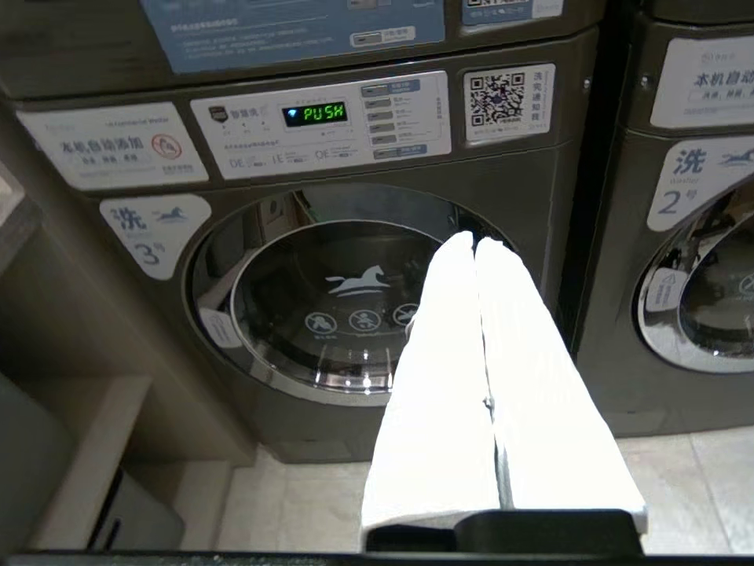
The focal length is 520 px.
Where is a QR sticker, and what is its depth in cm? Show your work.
Location: (508, 93)
Edges: (465, 107), (553, 97)
Apparent span = sqrt((553 - 465)^2 + (107 - 97)^2) = 89 px
Physical span ≈ 10.0 cm
Depth = focal length * physical span / apparent span = 520 * 10.0 / 89 = 58.4 cm
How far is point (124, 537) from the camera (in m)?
0.952
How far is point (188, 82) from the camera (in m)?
0.536
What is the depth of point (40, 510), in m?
0.836
